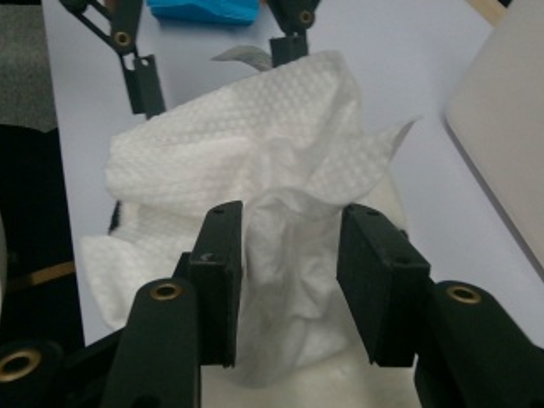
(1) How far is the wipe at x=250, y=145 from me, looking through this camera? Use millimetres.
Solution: 123 millimetres.
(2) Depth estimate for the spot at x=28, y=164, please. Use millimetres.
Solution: 363 millimetres.
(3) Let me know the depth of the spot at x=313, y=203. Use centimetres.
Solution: 10.5 centimetres.
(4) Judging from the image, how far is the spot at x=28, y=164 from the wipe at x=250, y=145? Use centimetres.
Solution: 34.1 centimetres.
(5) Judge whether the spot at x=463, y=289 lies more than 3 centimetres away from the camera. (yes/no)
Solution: Yes.
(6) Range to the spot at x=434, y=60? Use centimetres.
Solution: 41.5 centimetres.
